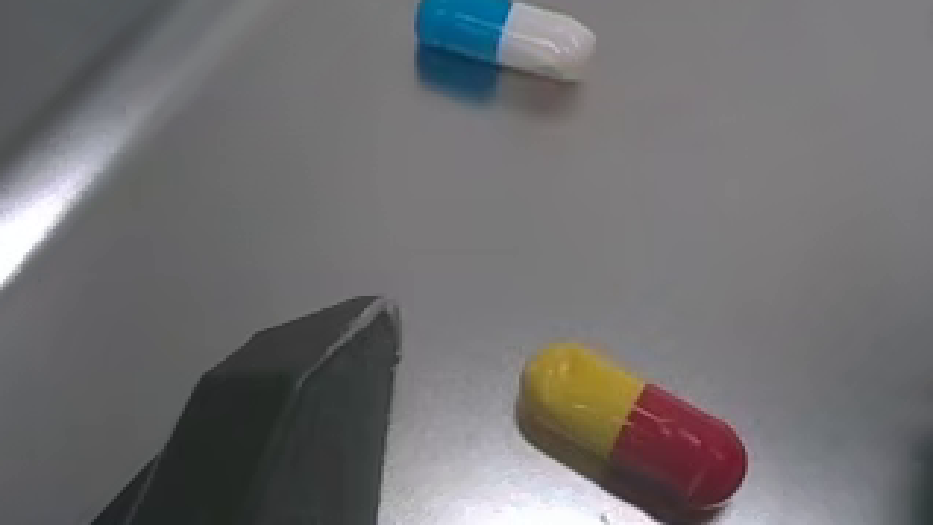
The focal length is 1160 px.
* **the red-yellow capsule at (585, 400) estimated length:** 0.8 inches
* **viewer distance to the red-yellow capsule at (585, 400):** 3.9 inches
